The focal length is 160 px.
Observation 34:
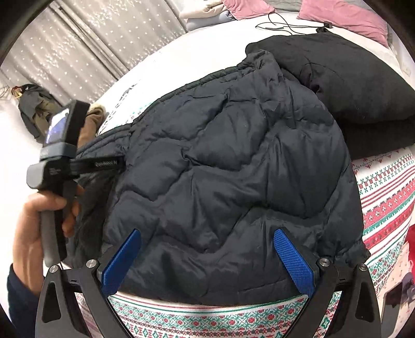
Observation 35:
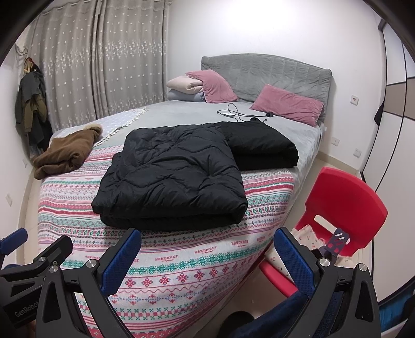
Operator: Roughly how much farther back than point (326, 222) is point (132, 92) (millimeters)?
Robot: 1613 millimetres
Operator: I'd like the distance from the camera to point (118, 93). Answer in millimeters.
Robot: 1865 millimetres
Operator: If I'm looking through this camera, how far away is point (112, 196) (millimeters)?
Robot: 234 millimetres
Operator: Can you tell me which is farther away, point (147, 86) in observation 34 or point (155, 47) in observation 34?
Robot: point (155, 47) in observation 34
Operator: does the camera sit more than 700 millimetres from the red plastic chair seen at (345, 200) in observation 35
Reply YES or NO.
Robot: NO
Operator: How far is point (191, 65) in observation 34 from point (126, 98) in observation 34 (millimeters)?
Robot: 337 millimetres
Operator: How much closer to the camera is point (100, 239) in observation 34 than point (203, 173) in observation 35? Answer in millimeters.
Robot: 163 millimetres
